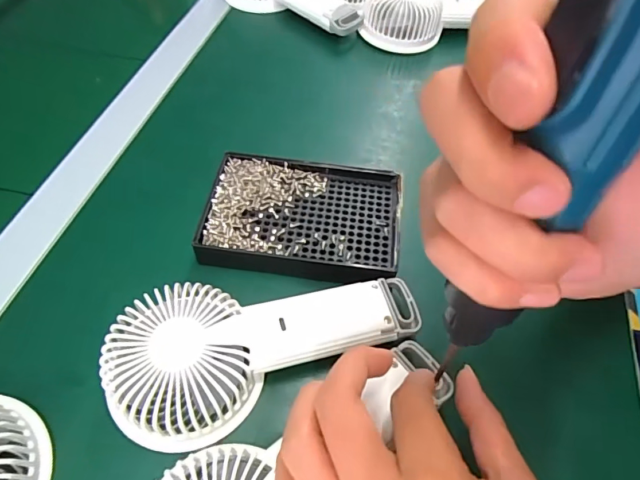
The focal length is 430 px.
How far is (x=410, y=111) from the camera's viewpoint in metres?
0.399

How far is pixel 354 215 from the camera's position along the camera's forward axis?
315mm

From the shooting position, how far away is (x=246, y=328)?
239 millimetres

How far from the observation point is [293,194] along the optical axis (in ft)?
1.053

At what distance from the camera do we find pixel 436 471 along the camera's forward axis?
5.98 inches

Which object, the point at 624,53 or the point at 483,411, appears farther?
the point at 483,411

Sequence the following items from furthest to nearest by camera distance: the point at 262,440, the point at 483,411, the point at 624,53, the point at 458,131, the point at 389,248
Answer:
the point at 389,248
the point at 262,440
the point at 483,411
the point at 458,131
the point at 624,53

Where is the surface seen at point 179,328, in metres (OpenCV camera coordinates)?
(-0.075, 0.047, 0.230)

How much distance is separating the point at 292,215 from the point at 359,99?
163 mm

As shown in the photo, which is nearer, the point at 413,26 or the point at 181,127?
the point at 181,127

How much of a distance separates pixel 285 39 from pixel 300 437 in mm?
410

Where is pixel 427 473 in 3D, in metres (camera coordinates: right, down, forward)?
(0.038, 0.082, 0.151)

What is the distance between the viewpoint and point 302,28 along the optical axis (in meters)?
0.466

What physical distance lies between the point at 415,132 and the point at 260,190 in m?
0.159

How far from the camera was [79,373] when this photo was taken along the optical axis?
256 mm

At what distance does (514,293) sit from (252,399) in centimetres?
17.0

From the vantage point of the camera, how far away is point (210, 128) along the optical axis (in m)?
0.372

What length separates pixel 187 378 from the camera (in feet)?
0.718

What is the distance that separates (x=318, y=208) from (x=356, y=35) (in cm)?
24.7

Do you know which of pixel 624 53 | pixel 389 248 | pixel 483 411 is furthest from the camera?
pixel 389 248

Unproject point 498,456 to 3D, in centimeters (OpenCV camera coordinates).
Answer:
(7.8, 9.4, 18.7)

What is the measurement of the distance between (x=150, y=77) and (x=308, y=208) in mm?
222

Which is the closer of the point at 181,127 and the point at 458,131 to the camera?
the point at 458,131
